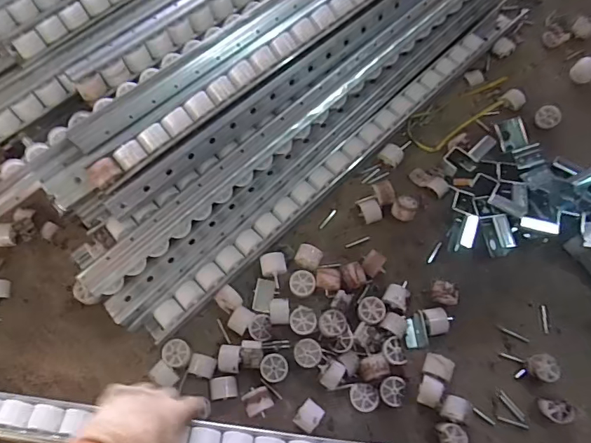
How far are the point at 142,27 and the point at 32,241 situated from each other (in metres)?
0.355

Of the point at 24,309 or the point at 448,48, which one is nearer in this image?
the point at 24,309

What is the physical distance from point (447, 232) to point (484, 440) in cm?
27.5

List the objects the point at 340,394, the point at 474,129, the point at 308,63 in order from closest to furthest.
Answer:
the point at 340,394
the point at 308,63
the point at 474,129

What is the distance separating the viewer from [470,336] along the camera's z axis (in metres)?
0.625

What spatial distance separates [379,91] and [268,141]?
0.210m

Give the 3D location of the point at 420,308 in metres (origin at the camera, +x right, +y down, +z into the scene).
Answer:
(0.173, 0.119, 0.645)

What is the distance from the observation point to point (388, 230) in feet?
2.248

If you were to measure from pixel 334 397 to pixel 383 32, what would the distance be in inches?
20.64

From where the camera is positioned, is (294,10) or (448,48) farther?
(448,48)

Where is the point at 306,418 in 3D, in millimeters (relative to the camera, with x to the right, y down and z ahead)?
(13, 238, 560)

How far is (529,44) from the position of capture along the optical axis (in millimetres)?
830

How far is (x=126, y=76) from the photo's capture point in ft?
1.989

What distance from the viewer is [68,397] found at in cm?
59.9

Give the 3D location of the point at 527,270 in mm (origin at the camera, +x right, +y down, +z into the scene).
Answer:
(328, 70, 667)

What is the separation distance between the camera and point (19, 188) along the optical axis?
57.5 cm

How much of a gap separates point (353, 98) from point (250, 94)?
16.1 cm

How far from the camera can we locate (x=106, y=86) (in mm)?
596

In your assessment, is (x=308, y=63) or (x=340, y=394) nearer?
(x=340, y=394)

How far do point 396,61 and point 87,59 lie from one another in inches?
17.50

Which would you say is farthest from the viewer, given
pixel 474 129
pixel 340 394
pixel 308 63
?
pixel 474 129

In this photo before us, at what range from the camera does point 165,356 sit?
0.595 metres

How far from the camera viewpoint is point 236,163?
0.602 meters
